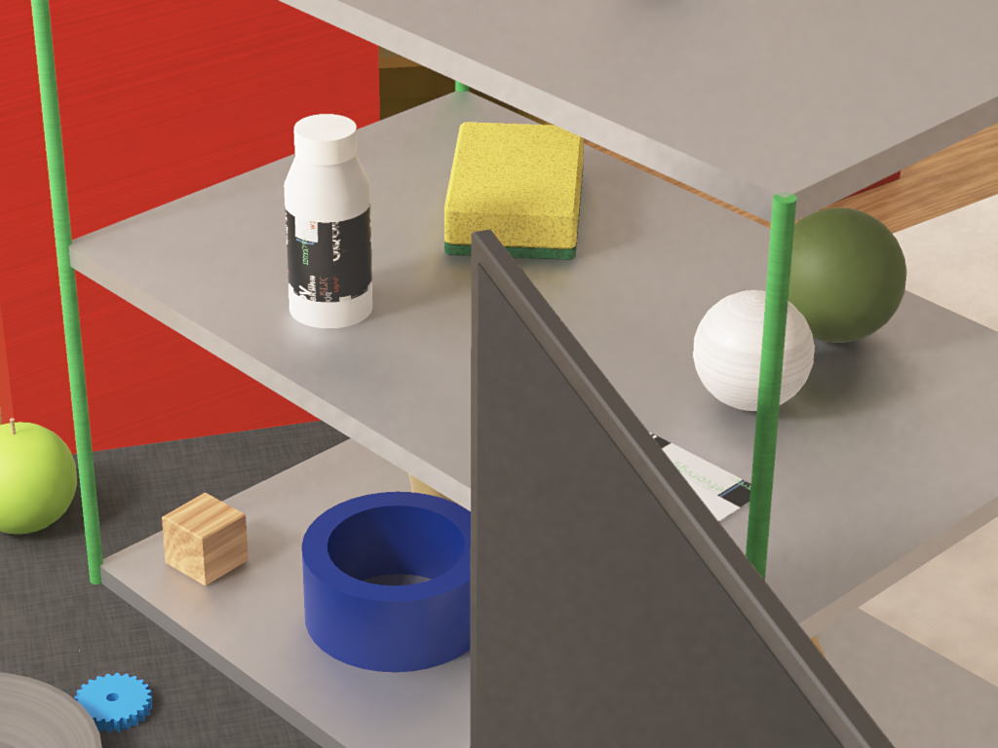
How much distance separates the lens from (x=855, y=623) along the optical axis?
1332 millimetres

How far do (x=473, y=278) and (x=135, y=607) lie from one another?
20.65 inches

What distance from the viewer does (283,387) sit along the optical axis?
3.795 feet

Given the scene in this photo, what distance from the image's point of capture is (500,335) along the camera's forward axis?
88.2cm

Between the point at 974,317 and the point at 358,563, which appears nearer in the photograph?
the point at 358,563

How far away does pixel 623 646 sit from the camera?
2.671 feet

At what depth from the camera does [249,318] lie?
1199mm

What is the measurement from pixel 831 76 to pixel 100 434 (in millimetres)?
1901

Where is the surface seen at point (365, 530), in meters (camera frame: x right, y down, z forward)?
(-0.075, 0.089, 1.347)

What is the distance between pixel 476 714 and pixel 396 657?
282mm

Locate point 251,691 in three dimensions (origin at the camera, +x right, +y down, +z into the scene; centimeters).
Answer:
(-13.4, 17.3, 129.2)

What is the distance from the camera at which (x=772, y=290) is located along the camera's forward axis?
34.47 inches

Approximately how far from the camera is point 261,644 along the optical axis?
1.312 m

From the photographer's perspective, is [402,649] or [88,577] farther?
[88,577]

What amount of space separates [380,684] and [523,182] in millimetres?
281

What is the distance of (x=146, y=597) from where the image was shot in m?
1.348
